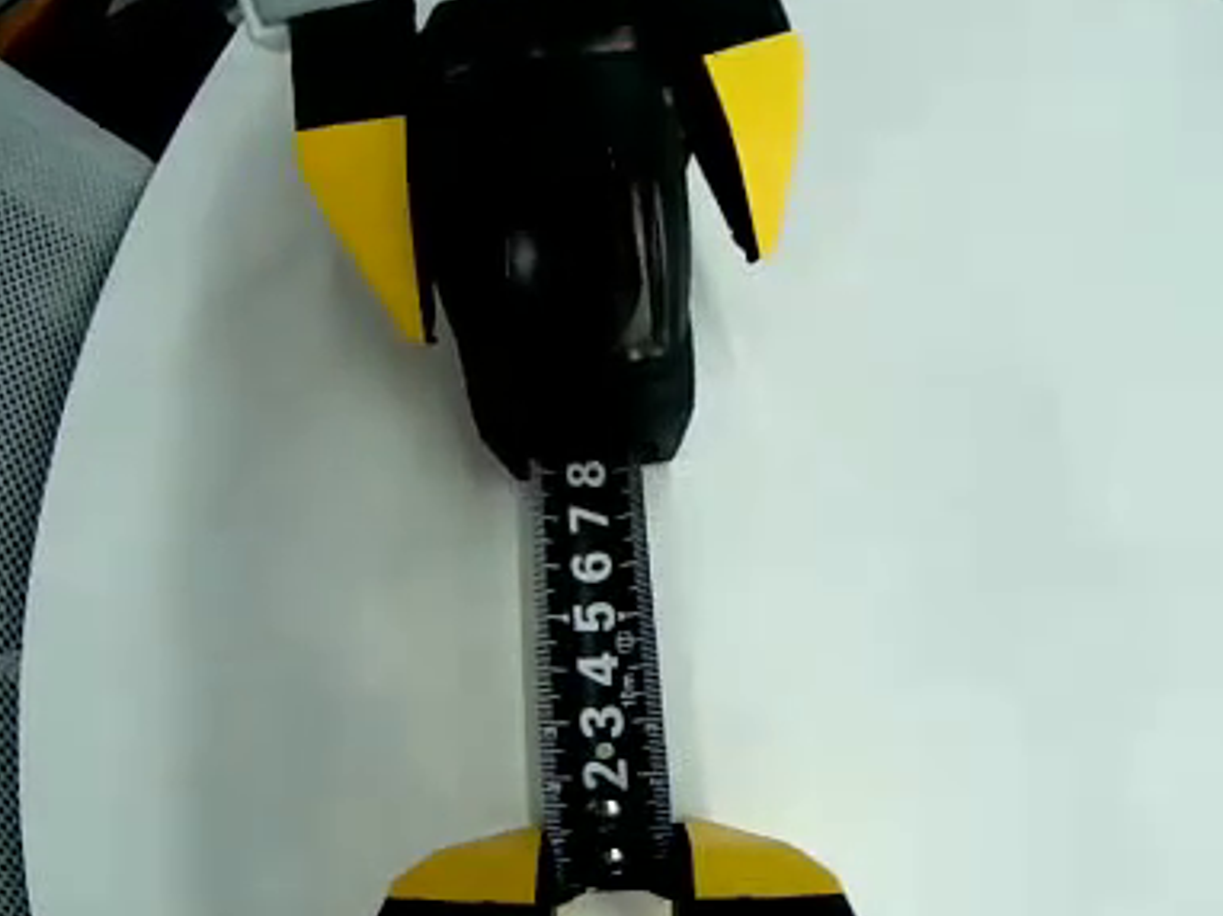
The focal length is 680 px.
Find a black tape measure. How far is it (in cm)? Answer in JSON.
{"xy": [606, 827], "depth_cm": 11.3}
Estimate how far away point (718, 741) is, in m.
0.13
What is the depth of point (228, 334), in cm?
17.2
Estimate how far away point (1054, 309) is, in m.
0.16
